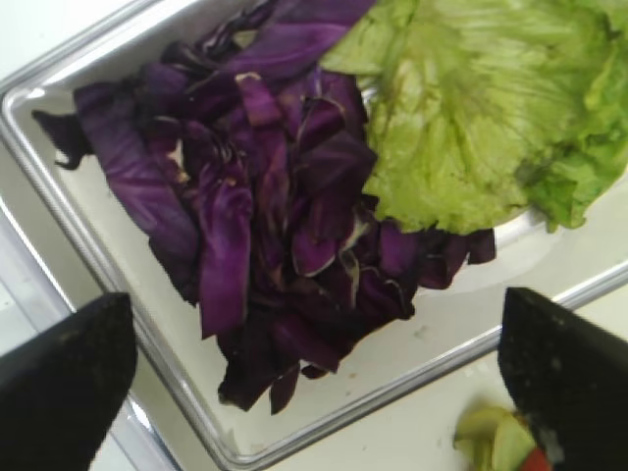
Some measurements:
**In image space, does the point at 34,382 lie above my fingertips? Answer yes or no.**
No.

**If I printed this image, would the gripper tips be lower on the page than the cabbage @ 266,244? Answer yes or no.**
Yes.

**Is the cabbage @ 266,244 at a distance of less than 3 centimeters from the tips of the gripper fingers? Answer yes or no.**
No.

